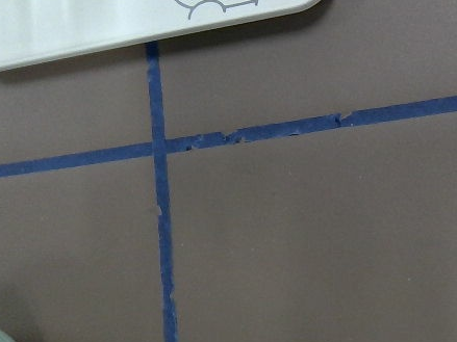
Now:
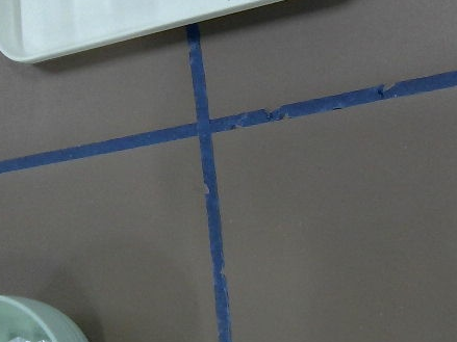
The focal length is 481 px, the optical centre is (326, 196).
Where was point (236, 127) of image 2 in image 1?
[192, 148]
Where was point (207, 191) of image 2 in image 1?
[160, 213]
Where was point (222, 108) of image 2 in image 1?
[178, 129]
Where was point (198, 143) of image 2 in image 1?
[152, 163]
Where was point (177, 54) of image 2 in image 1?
[135, 71]
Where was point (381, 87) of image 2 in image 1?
[338, 116]
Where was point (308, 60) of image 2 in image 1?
[267, 84]
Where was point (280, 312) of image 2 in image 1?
[228, 339]
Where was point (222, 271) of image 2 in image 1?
[171, 295]
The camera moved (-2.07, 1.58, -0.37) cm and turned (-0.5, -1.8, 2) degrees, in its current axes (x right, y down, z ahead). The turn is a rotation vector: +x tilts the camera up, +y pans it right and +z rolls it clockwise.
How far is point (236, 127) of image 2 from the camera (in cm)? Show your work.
Same point in image 1: (192, 148)
Lens distortion: small
Corrected for the turn = (192, 148) rotated by (0.5, 1.8, -2) degrees = (206, 149)
Shift in x = 206 − 236 = -30 px
Pixels from centre = 206 − 326 = -120 px
Depth = (focal length × move right − pixels from centre × move ahead) / shift = (481 × (-2.07) − (-120) × (-0.37)) / (-30) = (-995.67 − 44.4) / (-30) = -1040.07 / (-30) = 34.7 cm
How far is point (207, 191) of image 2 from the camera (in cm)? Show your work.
Same point in image 1: (160, 213)
Lens distortion: small
Corrected for the turn = (160, 213) rotated by (0.5, 1.8, -2) degrees = (177, 214)
Shift in x = 177 − 207 = -30 px
Pixels from centre = 177 − 326 = -149 px
Depth = (focal length × move right − pixels from centre × move ahead) / shift = (481 × (-2.07) − (-149) × (-0.37)) / (-30) = (-995.67 − 55.13) / (-30) = -1050.8 / (-30) = 35.0 cm
